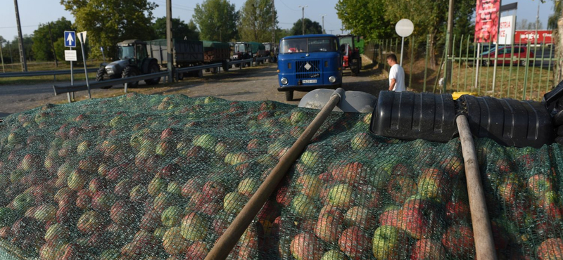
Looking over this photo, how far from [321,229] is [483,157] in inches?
40.5

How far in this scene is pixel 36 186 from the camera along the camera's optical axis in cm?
319

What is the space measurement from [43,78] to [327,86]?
2310cm

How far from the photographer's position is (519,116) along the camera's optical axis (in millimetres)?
2746

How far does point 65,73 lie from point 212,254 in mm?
30848

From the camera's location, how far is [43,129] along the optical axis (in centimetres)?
414

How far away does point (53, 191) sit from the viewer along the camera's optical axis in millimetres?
3086

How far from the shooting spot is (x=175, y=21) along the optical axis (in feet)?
251

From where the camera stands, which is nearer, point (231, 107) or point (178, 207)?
point (178, 207)

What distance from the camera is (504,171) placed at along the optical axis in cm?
221

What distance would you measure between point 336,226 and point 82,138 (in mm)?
2539

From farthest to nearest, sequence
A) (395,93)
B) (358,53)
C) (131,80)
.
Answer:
1. (358,53)
2. (131,80)
3. (395,93)

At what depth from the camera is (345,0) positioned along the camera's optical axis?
41.3m

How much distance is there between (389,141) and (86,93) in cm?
1861

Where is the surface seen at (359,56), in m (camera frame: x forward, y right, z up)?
(25.80, 4.88, 4.61)

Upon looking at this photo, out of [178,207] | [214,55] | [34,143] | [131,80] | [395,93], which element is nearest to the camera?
[178,207]

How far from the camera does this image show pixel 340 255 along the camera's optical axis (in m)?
2.04

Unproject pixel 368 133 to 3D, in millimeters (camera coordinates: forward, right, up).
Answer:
(2877, 608, -22)

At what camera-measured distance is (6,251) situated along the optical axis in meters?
2.77

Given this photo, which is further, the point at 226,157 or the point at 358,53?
the point at 358,53

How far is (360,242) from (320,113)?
1.23 m

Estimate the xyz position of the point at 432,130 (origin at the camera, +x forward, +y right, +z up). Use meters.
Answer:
(2.89, 1.06, 0.00)

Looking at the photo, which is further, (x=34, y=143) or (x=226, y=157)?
(x=34, y=143)
